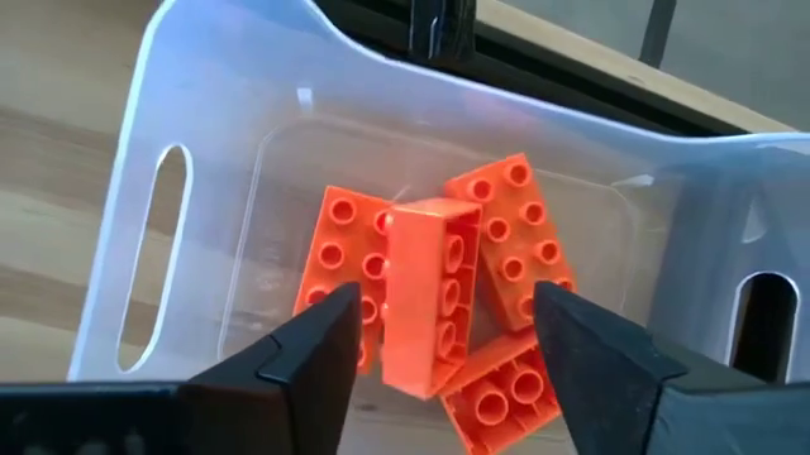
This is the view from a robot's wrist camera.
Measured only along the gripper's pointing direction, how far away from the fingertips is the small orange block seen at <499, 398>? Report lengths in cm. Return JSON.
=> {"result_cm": 2.5}
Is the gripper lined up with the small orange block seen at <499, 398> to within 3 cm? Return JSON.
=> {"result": false}
